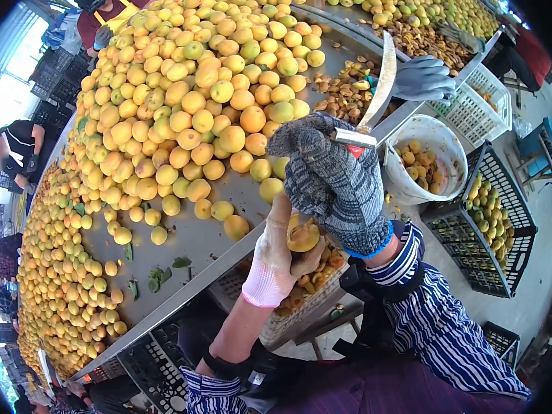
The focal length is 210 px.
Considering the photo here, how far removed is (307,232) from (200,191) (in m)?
0.244

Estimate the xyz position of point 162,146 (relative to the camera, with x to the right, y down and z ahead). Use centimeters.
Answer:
(-25.6, -14.0, 42.0)

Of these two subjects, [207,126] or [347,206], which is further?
[207,126]

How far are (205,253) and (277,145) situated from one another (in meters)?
0.331

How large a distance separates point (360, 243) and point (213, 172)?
314 millimetres

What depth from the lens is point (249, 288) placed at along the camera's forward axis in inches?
8.91

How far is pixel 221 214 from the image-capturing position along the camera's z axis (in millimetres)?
372

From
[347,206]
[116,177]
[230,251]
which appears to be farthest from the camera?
[116,177]

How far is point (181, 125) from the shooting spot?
1.123 ft

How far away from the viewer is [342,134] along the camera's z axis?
0.395 feet

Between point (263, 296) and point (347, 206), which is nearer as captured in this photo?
point (347, 206)

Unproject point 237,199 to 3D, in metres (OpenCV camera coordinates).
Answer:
(-0.075, -0.014, 0.407)

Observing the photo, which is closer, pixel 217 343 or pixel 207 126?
pixel 217 343

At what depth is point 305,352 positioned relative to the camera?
2.233 feet

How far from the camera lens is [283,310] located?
2.301 ft

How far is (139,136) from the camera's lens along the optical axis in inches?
14.27

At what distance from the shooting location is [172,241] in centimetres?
42.0

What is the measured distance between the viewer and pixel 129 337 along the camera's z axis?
1.114 feet

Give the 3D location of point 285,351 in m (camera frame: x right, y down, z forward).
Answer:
(0.042, 0.568, 0.694)

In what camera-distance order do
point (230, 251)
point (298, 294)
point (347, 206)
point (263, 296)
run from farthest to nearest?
1. point (298, 294)
2. point (230, 251)
3. point (263, 296)
4. point (347, 206)

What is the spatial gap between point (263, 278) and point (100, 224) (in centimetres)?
58.6

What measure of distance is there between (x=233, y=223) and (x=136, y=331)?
35.1 cm

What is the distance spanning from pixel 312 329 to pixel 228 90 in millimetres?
777
